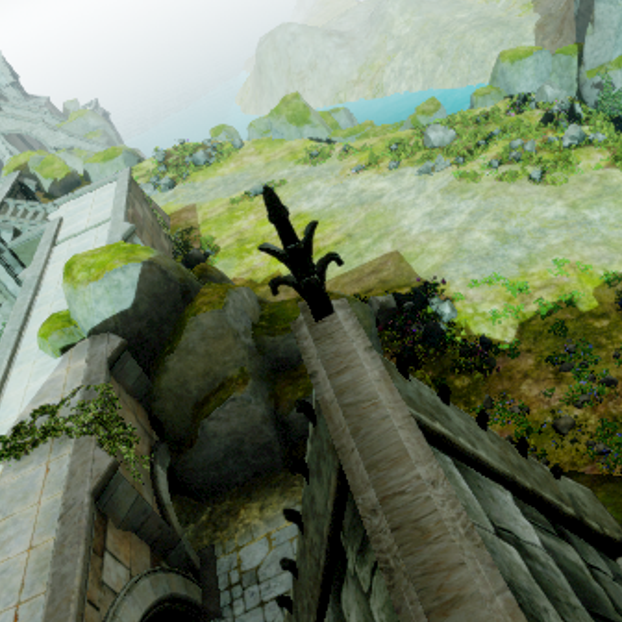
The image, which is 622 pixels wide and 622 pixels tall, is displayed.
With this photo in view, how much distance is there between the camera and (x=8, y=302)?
30.9 m

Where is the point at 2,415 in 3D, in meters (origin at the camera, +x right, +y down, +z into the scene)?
(-8.35, 2.98, 16.83)

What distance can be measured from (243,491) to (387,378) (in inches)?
608

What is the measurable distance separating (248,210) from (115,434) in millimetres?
22882

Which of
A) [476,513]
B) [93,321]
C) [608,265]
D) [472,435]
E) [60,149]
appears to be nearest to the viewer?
[476,513]

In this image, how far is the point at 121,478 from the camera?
13128mm

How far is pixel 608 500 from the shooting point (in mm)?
13790

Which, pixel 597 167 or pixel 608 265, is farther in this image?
pixel 597 167

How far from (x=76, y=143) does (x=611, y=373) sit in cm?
6647

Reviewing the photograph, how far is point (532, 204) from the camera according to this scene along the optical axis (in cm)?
2493

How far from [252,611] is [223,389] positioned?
6.10m

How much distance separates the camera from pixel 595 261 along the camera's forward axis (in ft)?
70.6

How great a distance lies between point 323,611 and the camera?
169 inches

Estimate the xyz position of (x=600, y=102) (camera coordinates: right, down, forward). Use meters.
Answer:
(14.75, -10.35, 30.09)

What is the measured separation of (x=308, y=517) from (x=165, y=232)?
31.6m

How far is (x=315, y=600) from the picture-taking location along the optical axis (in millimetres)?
4293

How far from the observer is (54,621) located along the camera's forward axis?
9.80 m

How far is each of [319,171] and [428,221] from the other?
39.3ft

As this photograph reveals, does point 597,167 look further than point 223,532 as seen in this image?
Yes

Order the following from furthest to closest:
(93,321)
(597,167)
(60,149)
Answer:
1. (60,149)
2. (597,167)
3. (93,321)

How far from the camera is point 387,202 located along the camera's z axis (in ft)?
97.8

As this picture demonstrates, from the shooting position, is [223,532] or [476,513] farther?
[223,532]

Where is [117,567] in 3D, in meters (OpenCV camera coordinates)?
(-3.92, 5.30, 12.01)
